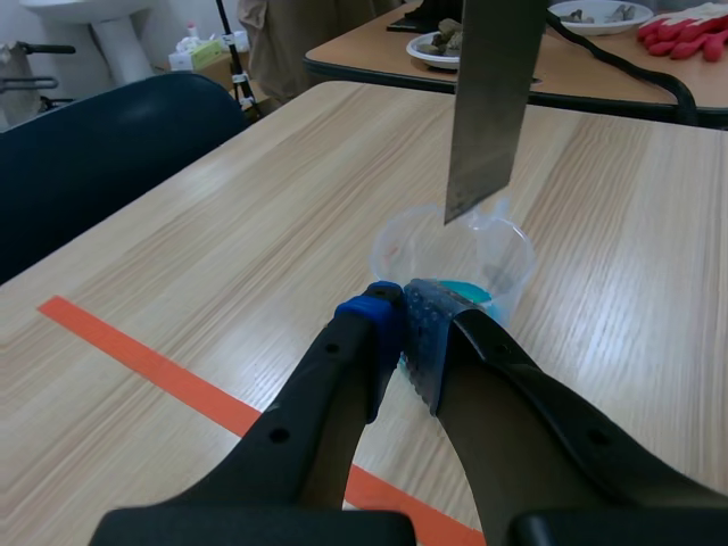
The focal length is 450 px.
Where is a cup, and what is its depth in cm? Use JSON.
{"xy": [479, 255], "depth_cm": 31.3}
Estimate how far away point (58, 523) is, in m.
0.26
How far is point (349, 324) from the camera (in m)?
0.09
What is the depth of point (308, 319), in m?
0.35
